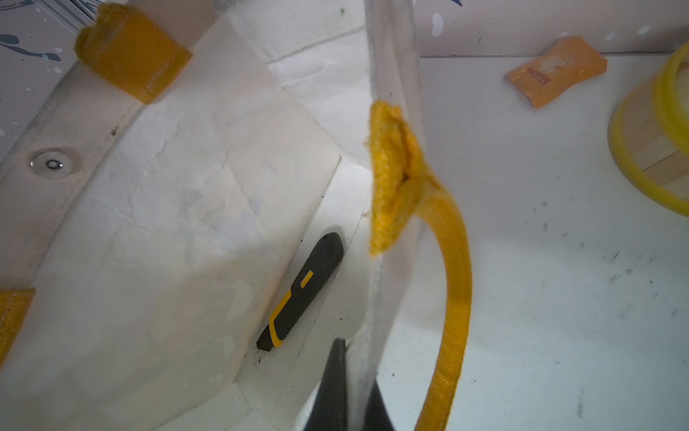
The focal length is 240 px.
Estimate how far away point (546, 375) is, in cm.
22.2
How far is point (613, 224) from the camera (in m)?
0.24
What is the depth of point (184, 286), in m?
0.22
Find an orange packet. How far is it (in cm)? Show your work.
Pixel: (572, 61)
Endpoints: (547, 52), (567, 88)
Size in pixels = sqrt((567 - 547)**2 + (88 - 52)**2) = 41 px
Physical size ~ 5.2 cm
Depth = focal length * physical size / size in pixels = 240 * 5.2 / 41 = 30.4 cm
